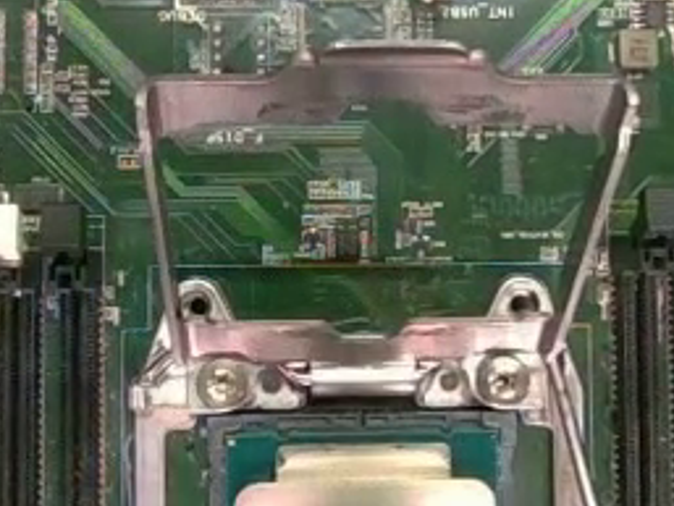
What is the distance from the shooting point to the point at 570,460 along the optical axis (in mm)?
178

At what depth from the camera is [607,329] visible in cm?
18.0

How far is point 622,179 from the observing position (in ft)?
0.595

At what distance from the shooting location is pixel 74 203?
16.1 cm

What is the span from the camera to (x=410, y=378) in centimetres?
17.3

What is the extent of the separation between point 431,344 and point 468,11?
0.191ft

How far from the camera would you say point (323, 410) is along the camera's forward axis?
0.173 metres

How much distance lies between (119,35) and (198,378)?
0.060 m

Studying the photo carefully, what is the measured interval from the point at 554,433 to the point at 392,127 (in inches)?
2.31

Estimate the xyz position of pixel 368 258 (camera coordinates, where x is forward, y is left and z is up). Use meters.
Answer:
(0.179, -0.005, -0.001)

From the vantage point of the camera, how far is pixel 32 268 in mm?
171

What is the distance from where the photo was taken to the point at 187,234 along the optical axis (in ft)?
0.581

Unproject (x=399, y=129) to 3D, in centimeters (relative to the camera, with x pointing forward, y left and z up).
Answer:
(17.9, -1.1, 2.1)

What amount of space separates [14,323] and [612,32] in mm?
114
